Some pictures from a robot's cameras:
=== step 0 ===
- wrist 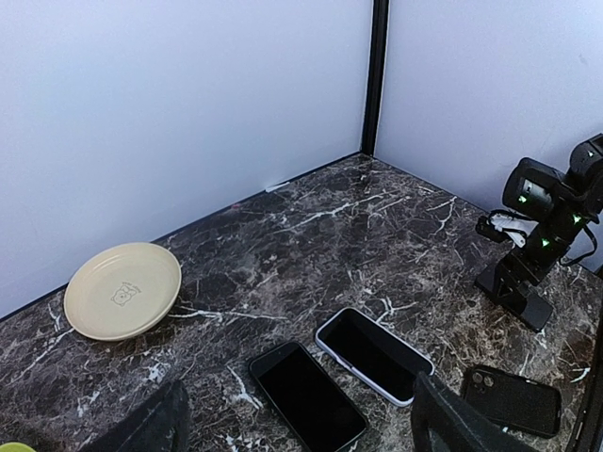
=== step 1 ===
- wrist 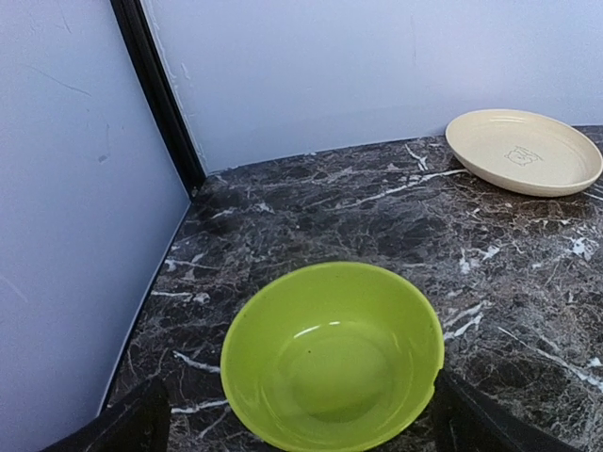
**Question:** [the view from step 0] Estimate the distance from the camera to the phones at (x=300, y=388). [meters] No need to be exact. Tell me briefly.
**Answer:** The camera is 0.34 meters from the phones at (x=300, y=388).

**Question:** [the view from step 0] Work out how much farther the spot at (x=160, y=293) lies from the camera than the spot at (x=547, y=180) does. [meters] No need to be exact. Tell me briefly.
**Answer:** Just about 0.14 meters.

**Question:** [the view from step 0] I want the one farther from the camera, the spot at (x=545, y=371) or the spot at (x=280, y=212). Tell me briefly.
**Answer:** The spot at (x=280, y=212) is the farther one.

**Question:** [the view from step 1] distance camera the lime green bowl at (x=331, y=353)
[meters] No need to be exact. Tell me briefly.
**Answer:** 0.19 meters, roughly.

